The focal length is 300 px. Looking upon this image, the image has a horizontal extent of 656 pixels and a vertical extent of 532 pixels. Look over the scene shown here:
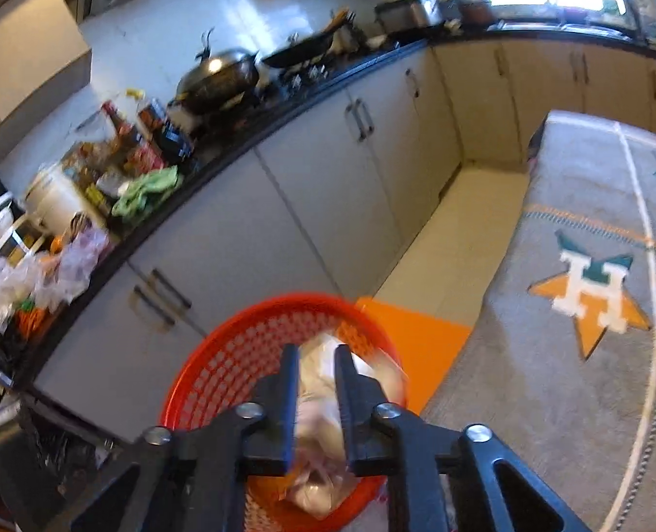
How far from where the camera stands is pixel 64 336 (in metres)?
0.425

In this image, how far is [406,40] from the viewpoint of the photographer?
1139 mm

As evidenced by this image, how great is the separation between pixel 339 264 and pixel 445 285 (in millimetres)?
437

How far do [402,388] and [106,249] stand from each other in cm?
62.1

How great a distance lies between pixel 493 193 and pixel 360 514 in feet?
5.053

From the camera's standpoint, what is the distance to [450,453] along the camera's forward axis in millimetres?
61

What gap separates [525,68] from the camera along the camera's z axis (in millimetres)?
878

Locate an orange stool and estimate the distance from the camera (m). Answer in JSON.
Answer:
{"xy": [416, 342], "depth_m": 0.367}

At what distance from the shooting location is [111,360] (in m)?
0.514

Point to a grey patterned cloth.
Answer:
(585, 328)

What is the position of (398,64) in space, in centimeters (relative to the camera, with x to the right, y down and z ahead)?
(28.9, -80.5, 96.6)

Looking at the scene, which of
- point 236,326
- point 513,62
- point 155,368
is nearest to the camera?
point 236,326

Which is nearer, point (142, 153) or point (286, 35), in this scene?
point (142, 153)

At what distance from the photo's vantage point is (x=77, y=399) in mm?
454

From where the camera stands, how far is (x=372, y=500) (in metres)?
0.118

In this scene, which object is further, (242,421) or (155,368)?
(155,368)

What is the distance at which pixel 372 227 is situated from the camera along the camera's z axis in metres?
1.064

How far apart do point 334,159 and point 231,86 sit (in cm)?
40.5

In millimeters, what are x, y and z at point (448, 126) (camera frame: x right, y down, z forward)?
(632, -727, 1333)
